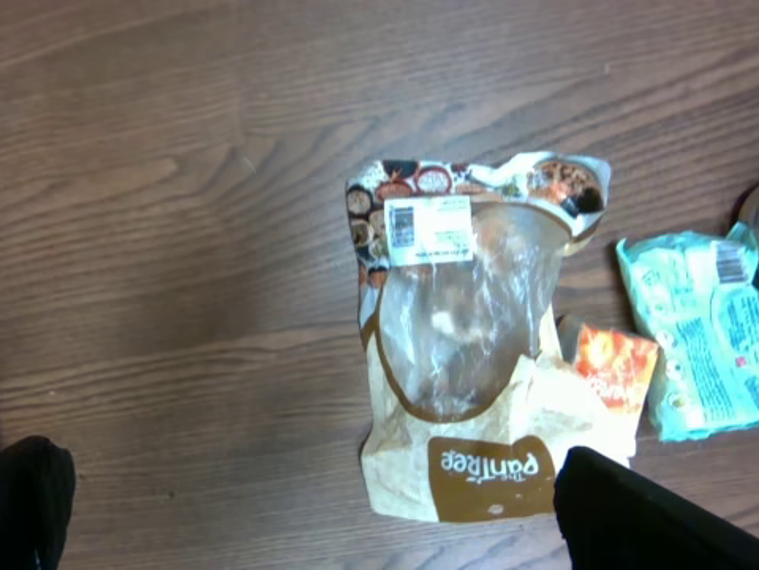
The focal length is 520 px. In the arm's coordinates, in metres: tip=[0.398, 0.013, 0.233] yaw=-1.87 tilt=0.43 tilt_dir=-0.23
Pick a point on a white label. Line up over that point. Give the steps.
White label: at (427, 222)
Where the gripper would land: (319, 327)
Offset right in the image ≈ 0.062 m
Offset up in the image ≈ 0.065 m
Image right, in the arm's axes = (cos(yaw), sin(yaw)) = (cos(-1.87), sin(-1.87)) = (-0.295, -0.956)
Image up, in the arm's axes = (-sin(yaw), cos(yaw)) = (0.956, -0.295)
Move = offset right × image right + offset up × image up = 0.062 × (-0.295, -0.956) + 0.065 × (0.956, -0.295) = (0.044, -0.078) m
New position = tip + move = (0.398, 0.013) + (0.044, -0.078) = (0.442, -0.065) m
Length of the move = √(0.044² + (-0.078)²) = 0.090 m
Lined up before moving (within 0.02 m)? 0.090 ≥ 0.02, so no
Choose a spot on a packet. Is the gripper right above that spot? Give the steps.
Packet: at (720, 390)
Where the gripper would land: (319, 327)
Offset right in the image ≈ 0.233 m
Offset up in the image ≈ -0.031 m
Image right, in the arm's axes = (cos(yaw), sin(yaw)) = (cos(-1.87), sin(-1.87)) = (-0.295, -0.956)
Image up, in the arm's axes = (-sin(yaw), cos(yaw)) = (0.956, -0.295)
Move = offset right × image right + offset up × image up = 0.233 × (-0.295, -0.956) + (-0.031) × (0.956, -0.295) = (-0.098, -0.214) m
New position = tip + move = (0.398, 0.013) + (-0.098, -0.214) = (0.300, -0.201) m
Length of the move = √((-0.098)² + (-0.214)²) = 0.235 m
Lined up (within 0.02 m)? 0.235 ≥ 0.02, so no
